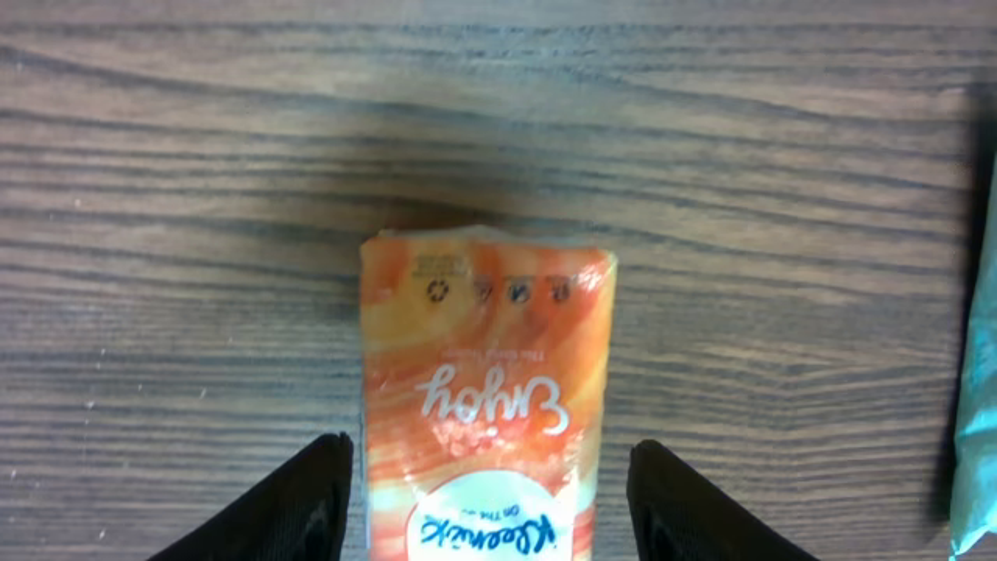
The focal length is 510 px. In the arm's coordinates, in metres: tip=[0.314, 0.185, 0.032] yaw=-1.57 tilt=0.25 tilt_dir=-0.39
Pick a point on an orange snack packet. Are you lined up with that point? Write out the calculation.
Orange snack packet: at (486, 304)
Going straight down, the gripper lands at: (492, 456)
Error right in the image ≈ -0.001 m
Error up in the image ≈ 0.029 m
Image right, in the arm's axes = (cos(yaw), sin(yaw)) = (cos(-1.57), sin(-1.57)) = (0.001, -1.000)
Image up, in the arm's axes = (-sin(yaw), cos(yaw)) = (1.000, 0.001)
Move = error right × image right + error up × image up = -0.001 × (0.001, -1.000) + 0.029 × (1.000, 0.001) = (0.029, 0.001) m
New position = tip + move = (0.314, 0.185) + (0.029, 0.001) = (0.343, 0.186) m
Length of the move = √(0.029² + 0.001²) = 0.029 m
Lined up (within 0.02 m)? 0.029 ≥ 0.02, so no
